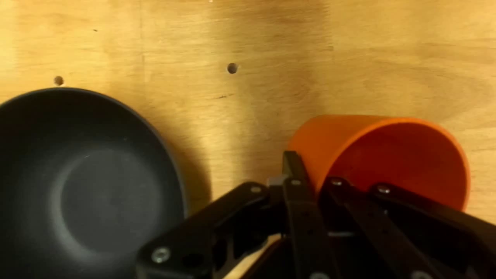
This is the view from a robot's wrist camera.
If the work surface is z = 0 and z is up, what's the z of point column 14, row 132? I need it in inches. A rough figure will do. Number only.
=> 2
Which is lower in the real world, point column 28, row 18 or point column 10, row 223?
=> point column 28, row 18
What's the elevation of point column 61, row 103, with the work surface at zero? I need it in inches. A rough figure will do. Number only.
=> 2
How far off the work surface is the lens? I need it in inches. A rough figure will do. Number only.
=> 10
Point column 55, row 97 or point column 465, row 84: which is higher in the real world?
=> point column 55, row 97
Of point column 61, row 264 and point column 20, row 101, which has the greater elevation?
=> point column 20, row 101
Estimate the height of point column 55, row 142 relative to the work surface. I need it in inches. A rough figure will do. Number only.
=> 1
